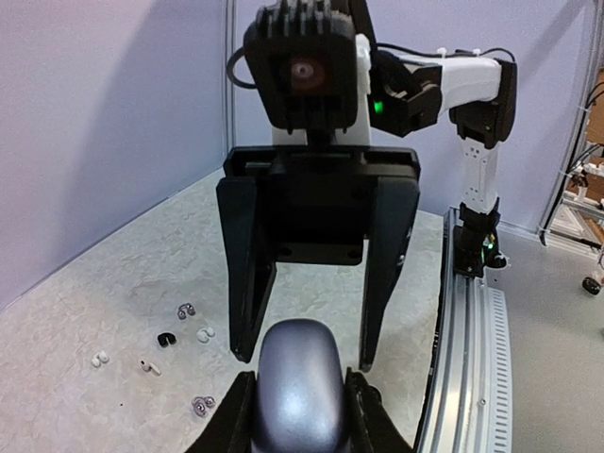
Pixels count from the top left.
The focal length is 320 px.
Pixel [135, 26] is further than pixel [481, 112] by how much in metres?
0.180 metres
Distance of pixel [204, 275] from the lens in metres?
0.569 metres
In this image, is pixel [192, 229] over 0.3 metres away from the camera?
Yes
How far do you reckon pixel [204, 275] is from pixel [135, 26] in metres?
0.574 metres
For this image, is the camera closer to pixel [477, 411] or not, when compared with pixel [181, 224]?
Yes
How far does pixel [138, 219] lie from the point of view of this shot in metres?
0.722 metres
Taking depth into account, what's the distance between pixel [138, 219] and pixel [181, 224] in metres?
0.122 metres
